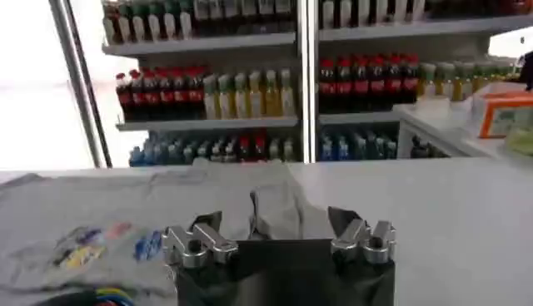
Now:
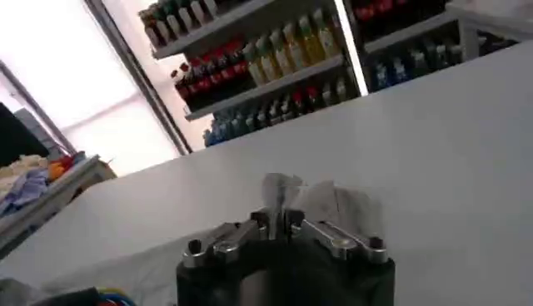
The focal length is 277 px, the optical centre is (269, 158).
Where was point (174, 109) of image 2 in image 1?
[106, 113]
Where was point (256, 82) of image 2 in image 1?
[207, 115]
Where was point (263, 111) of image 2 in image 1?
[205, 145]
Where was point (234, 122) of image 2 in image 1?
[171, 148]
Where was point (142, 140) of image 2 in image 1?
[52, 134]
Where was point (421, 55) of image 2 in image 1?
[364, 141]
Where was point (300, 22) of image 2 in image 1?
[267, 75]
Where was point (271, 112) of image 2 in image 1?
[214, 150]
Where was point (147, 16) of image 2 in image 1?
[111, 7]
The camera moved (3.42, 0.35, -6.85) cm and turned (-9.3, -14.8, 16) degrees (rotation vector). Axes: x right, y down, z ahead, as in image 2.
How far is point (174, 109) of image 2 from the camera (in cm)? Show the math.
Match in image 1: (106, 113)
Lens distortion: small
With the camera's turn undone = (106, 113) rotated by (9.3, 14.8, -16) degrees = (177, 107)
Shift in x = 177 - 174 = 3 px, too small to triangulate
Depth by eye ≈ 232.1 cm
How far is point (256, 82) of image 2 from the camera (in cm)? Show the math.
Match in image 1: (207, 115)
Lens distortion: small
With the camera's turn undone = (207, 115) rotated by (9.3, 14.8, -16) degrees = (262, 79)
Shift in x = 262 - 256 = 6 px, too small to triangulate
Depth by eye ≈ 136.8 cm
